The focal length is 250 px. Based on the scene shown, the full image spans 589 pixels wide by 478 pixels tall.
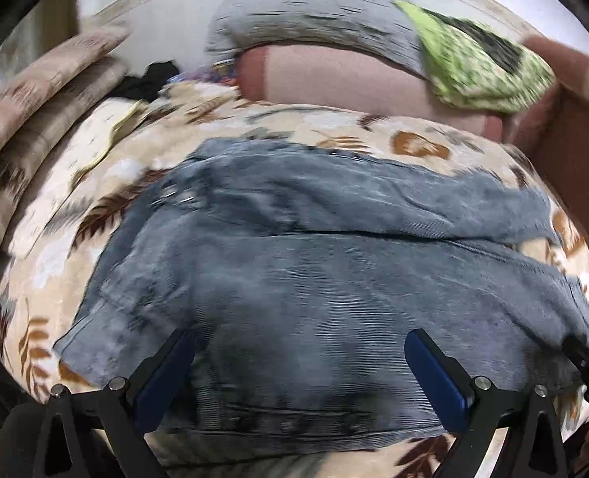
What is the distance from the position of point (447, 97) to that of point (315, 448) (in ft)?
2.31

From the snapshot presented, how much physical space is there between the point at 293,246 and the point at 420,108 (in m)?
0.58

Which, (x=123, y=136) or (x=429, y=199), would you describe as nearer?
(x=429, y=199)

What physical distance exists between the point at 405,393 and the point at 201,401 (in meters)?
0.12

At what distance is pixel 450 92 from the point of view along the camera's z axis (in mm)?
440

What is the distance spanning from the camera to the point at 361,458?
10.3 cm

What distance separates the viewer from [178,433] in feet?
0.35

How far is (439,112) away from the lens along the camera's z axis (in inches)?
20.17

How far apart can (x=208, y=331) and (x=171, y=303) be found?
0.100 feet

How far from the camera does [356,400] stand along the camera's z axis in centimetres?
12.1

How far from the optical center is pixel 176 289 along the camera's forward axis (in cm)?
14.7

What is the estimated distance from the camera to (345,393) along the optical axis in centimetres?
12.4

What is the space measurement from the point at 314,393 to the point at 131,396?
0.343 feet

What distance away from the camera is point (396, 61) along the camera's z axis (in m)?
0.46

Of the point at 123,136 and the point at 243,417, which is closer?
the point at 243,417

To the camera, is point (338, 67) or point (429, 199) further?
point (338, 67)

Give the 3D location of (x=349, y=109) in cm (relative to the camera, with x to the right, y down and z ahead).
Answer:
(13.8, -33.8, 56.5)

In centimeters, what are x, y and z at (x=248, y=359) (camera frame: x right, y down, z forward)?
(-2.8, 7.1, 13.2)

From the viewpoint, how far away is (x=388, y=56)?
1.507 ft

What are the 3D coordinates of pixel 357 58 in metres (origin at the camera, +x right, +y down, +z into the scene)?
(0.155, -0.463, 0.487)

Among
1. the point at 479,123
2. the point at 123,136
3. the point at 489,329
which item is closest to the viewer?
the point at 489,329

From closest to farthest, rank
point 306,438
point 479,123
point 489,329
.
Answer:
point 306,438 → point 489,329 → point 479,123

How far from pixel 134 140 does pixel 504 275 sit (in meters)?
0.51
